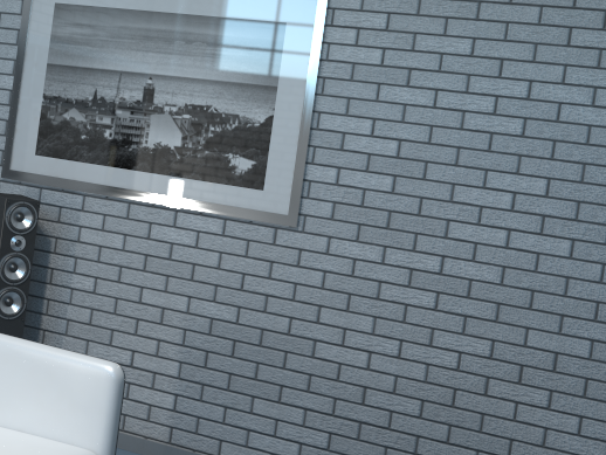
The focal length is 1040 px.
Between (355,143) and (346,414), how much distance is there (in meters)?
1.10

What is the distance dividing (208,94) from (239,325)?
1.00 meters

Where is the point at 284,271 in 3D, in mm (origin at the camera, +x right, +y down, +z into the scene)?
(-77, 184, 4354)

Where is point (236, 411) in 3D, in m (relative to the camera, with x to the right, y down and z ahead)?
(-0.28, 0.78, 4.44)

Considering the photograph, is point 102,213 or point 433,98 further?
point 102,213

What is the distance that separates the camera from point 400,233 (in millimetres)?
4189

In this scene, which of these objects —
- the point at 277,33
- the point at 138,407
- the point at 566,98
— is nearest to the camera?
the point at 566,98

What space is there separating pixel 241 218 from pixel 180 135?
0.46 m

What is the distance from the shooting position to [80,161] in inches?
183

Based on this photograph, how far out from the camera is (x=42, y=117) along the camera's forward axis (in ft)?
15.5

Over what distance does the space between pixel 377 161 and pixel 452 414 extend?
1.03 m

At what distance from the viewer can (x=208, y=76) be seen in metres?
4.43

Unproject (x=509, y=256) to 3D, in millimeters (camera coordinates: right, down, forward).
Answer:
(788, 109, 4052)

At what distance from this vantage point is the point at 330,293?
14.1 feet

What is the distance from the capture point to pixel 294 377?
4.35 meters

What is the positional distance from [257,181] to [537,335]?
1.28 metres

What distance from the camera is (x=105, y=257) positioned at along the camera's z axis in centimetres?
464

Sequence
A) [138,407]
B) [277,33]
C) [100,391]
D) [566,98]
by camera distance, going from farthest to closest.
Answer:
[138,407] → [277,33] → [566,98] → [100,391]

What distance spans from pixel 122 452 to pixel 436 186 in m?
1.81

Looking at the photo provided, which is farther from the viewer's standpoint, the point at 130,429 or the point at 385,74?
the point at 130,429

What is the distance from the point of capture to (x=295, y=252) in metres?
4.34

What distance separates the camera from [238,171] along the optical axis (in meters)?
4.40
